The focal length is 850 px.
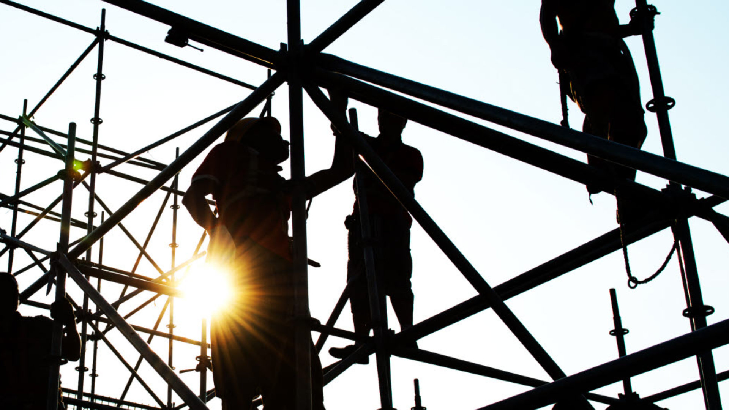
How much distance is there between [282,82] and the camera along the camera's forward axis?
397 centimetres

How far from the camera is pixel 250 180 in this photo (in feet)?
13.8

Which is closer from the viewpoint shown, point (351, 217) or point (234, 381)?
point (234, 381)

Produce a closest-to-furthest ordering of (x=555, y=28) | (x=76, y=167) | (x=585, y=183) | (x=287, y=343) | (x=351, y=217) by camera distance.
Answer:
(x=585, y=183) < (x=287, y=343) < (x=555, y=28) < (x=351, y=217) < (x=76, y=167)

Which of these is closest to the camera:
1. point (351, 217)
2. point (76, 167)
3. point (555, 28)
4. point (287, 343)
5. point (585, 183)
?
point (585, 183)

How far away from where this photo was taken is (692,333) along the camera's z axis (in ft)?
7.43

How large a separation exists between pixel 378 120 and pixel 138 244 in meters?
3.93

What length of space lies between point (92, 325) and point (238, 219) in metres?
4.20

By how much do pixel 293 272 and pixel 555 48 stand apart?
199cm

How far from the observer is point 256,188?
4188 millimetres

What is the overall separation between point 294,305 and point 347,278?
96.3 inches

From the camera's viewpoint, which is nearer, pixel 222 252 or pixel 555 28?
pixel 222 252

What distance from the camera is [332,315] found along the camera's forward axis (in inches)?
226

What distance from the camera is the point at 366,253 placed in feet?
17.9

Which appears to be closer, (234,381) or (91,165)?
(234,381)

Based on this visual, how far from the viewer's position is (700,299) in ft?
12.2

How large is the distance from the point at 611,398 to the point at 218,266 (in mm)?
2815

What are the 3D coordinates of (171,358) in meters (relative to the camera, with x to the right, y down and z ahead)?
(-2.01, 1.60, 8.86)

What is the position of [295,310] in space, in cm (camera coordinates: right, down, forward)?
(-28, 42, 343)

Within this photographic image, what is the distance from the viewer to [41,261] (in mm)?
8664

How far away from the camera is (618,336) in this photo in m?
5.47

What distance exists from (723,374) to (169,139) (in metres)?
5.39

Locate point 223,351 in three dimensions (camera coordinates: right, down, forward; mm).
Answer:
(-642, 668, 3873)
